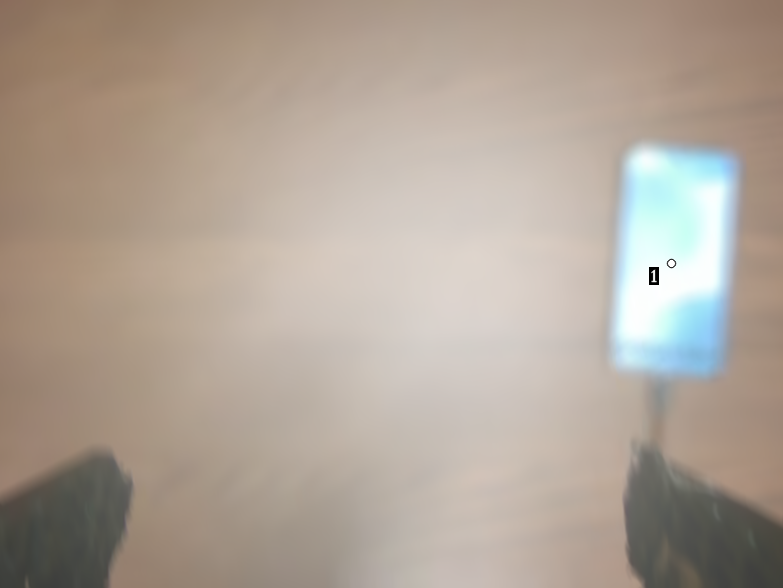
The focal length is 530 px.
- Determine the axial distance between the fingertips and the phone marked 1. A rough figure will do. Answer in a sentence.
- The forward offset of the phone marked 1 from the gripper's fingertips along the gripper's axis is 11 inches.
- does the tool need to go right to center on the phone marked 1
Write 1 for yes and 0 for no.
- 1
